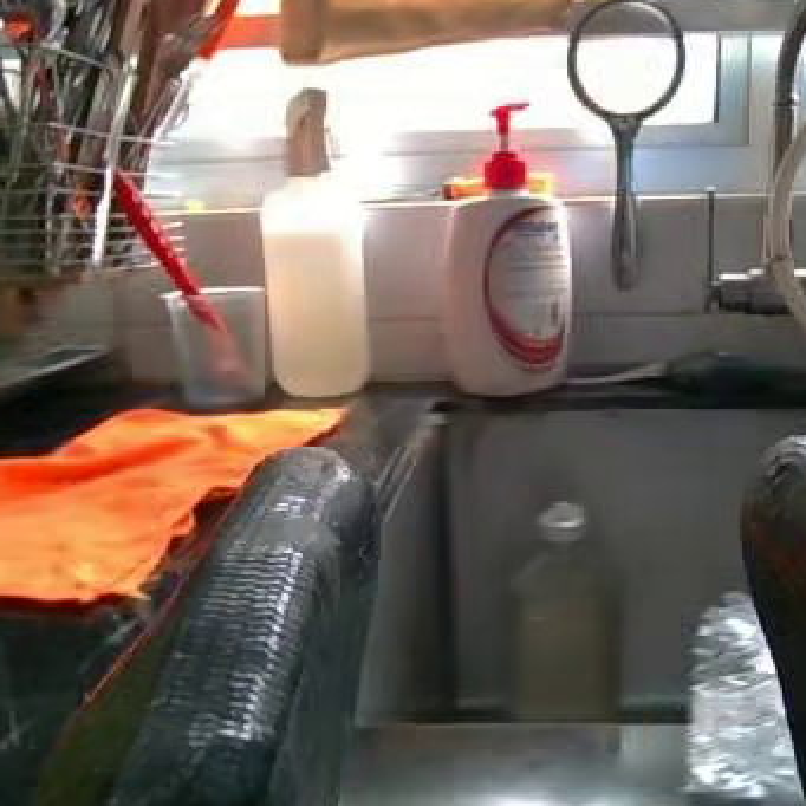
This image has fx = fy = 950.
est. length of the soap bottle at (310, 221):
0.200 m.
